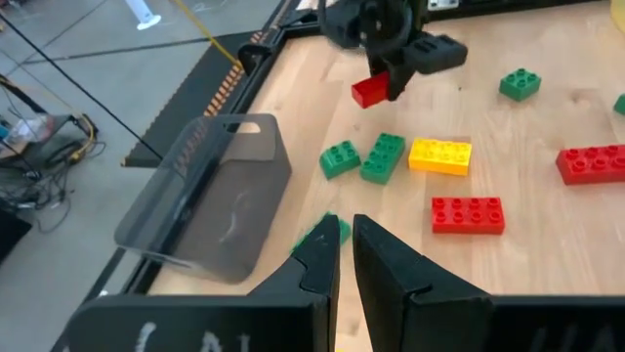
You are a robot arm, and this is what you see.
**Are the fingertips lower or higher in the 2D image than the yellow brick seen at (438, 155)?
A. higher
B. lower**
B.

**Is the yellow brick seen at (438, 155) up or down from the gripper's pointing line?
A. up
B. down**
B.

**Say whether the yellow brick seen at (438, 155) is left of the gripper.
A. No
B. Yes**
A.

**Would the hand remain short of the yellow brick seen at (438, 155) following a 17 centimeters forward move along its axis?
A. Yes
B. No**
A.

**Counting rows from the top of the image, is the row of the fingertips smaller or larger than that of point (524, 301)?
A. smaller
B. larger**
A.

